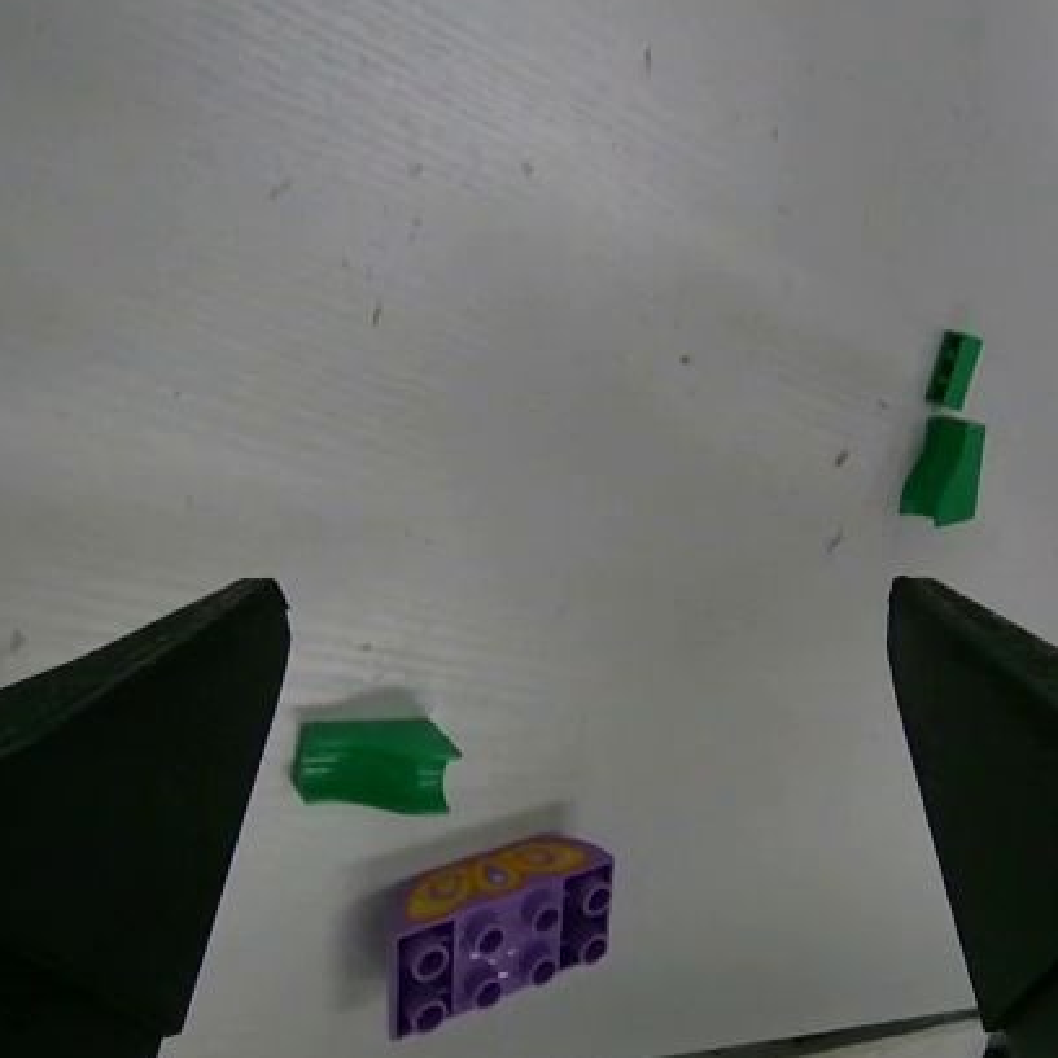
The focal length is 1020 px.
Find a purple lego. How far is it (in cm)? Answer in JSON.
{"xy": [488, 927], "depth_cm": 24.7}
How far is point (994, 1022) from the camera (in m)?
0.111
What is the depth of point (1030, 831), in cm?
9.9
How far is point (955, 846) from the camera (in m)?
0.123
